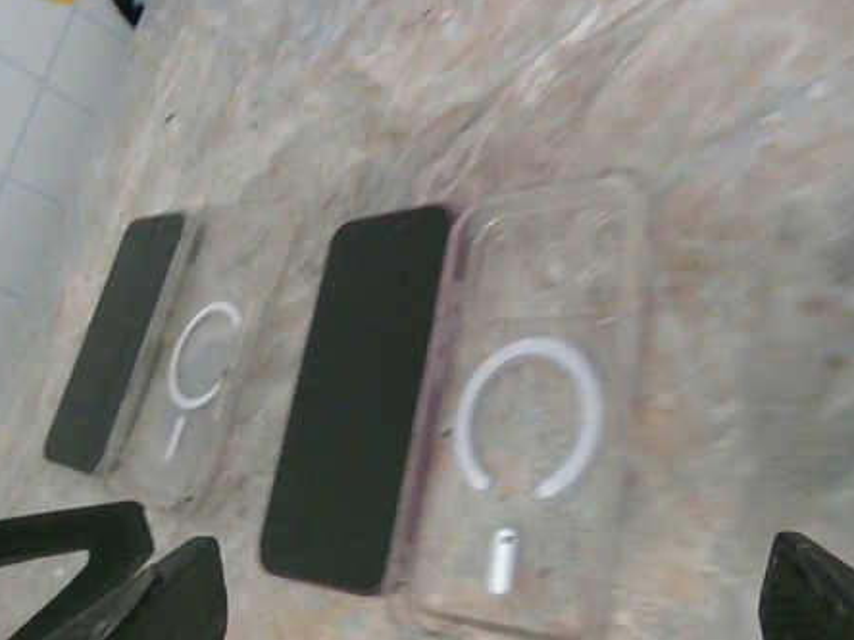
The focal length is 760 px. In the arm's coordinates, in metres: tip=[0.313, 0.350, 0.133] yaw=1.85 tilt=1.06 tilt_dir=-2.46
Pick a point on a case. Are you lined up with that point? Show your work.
Case: at (504, 550)
Going straight down, the gripper lands at: (777, 632)
Offset right in the image ≈ -0.079 m
Offset up in the image ≈ 0.027 m
Image right, in the arm's axes = (cos(yaw), sin(yaw)) = (cos(1.85), sin(1.85)) = (-0.276, 0.961)
Image up, in the arm's axes = (-sin(yaw), cos(yaw)) = (-0.961, -0.276)
Move = offset right × image right + offset up × image up = -0.079 × (-0.276, 0.961) + 0.027 × (-0.961, -0.276) = (-0.004, -0.083) m
Goal = tip + move = (0.313, 0.350) + (-0.004, -0.083) = (0.309, 0.267) m
Distance to move = √((-0.004)² + (-0.083)²) = 0.083 m
Lined up (within 0.02 m)? 0.083 ≥ 0.02, so no
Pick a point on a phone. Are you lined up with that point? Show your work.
Phone: at (333, 498)
Going straight down, the gripper lands at: (777, 632)
Offset right in the image ≈ -0.147 m
Offset up in the image ≈ 0.050 m
Image right, in the arm's axes = (cos(yaw), sin(yaw)) = (cos(1.85), sin(1.85)) = (-0.276, 0.961)
Image up, in the arm's axes = (-sin(yaw), cos(yaw)) = (-0.961, -0.276)
Move = offset right × image right + offset up × image up = -0.147 × (-0.276, 0.961) + 0.050 × (-0.961, -0.276) = (-0.007, -0.155) m
Goal = tip + move = (0.313, 0.350) + (-0.007, -0.155) = (0.306, 0.195) m
Distance to move = √((-0.007)² + (-0.155)²) = 0.155 m
Lined up (within 0.02 m)? 0.155 ≥ 0.02, so no
